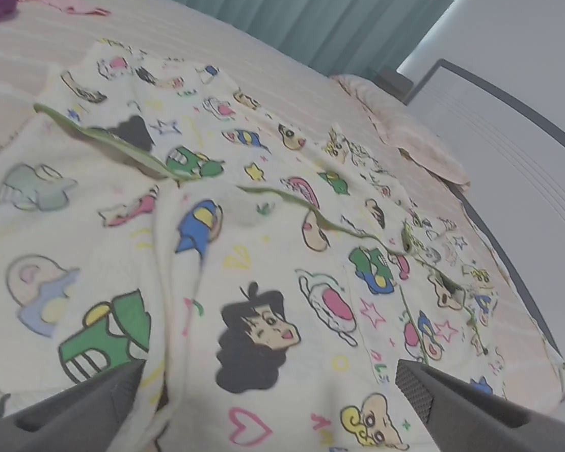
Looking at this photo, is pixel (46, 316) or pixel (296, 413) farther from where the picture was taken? I think pixel (296, 413).
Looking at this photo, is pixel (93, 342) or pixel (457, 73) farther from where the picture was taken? I think pixel (457, 73).
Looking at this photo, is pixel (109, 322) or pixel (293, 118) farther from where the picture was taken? I think pixel (293, 118).
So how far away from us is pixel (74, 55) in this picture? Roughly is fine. That's 23 centimeters.
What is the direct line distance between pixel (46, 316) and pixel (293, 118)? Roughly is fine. Roughly 42 centimeters in a straight line.
